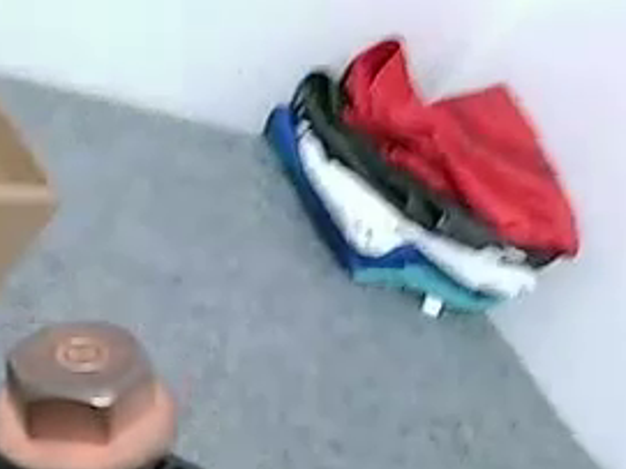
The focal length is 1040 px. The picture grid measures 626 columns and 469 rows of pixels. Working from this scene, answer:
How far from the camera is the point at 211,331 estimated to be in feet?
1.743

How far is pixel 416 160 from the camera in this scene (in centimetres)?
71.8

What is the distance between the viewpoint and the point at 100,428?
0.116 meters

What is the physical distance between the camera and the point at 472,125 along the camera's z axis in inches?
30.64

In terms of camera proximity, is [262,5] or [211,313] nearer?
[211,313]

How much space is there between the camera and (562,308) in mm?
756

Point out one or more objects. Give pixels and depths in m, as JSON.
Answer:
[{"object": "copper bolt", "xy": [82, 428], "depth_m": 0.116}]

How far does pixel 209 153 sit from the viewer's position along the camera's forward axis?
683 millimetres

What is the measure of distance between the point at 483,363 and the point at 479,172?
5.09 inches

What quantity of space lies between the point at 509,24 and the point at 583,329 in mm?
227

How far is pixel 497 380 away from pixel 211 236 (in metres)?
0.235

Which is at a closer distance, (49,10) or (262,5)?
(49,10)

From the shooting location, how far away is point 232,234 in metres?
0.623

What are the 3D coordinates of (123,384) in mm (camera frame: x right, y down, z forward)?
(-21, 17, 116)

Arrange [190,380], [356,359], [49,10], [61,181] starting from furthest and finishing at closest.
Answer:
[356,359]
[49,10]
[61,181]
[190,380]

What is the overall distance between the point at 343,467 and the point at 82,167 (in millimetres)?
213

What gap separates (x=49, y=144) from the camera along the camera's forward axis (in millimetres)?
556

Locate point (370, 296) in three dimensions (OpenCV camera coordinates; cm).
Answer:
(3.7, 4.0, 68.3)
